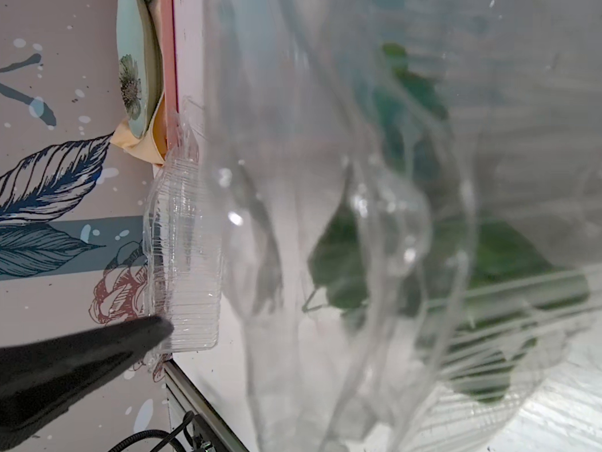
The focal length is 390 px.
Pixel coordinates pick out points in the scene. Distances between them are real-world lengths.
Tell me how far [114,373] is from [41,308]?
2.268 feet

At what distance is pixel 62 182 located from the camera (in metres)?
0.739

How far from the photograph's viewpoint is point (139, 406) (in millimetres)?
801

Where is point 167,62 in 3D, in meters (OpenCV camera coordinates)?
(-0.154, -0.182, 0.536)

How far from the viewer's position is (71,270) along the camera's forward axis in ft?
2.450

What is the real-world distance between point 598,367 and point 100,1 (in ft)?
2.824

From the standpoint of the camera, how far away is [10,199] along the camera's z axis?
28.07 inches

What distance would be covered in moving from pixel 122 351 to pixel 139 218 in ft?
2.256

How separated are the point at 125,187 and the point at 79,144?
0.087 m

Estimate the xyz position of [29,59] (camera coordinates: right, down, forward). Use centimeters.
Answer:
(-40.3, -23.3, 72.1)

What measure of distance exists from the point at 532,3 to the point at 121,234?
75.9cm

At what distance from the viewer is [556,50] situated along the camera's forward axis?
5.12 inches

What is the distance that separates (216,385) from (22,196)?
1.441 ft

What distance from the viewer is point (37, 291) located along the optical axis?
0.728m

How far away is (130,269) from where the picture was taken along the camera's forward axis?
78.4cm

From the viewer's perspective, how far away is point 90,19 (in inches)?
29.61

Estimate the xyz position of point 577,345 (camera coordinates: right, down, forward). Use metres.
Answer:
(0.106, 0.043, 0.127)

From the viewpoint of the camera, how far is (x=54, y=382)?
142mm
